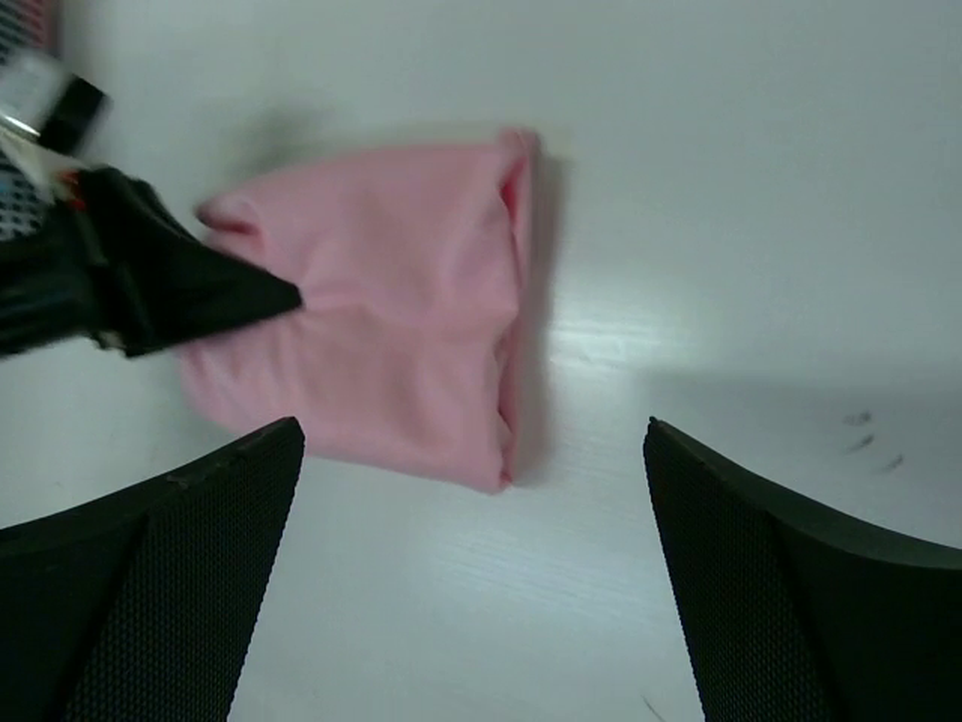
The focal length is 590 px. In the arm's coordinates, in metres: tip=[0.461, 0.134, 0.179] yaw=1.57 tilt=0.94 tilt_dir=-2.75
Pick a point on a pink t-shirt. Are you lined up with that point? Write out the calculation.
Pink t-shirt: pixel (375, 331)
Spot straight below the gripper: (636, 388)
Gap right in the image ≈ -0.135 m
Gap up in the image ≈ 0.028 m
Image right, in the arm's axes = (cos(yaw), sin(yaw)) = (cos(1.57), sin(1.57)) = (0.001, 1.000)
Image up, in the arm's axes = (-sin(yaw), cos(yaw)) = (-1.000, 0.001)
Move = gap right * image right + gap up * image up = -0.135 * (0.001, 1.000) + 0.028 * (-1.000, 0.001) = (-0.028, -0.135) m
New position = tip + move = (0.461, 0.134) + (-0.028, -0.135) = (0.433, -0.001) m
Distance to move = sqrt((-0.028)^2 + (-0.135)^2) = 0.138 m
Lined up (within 0.02 m)? 0.138 >= 0.02, so no
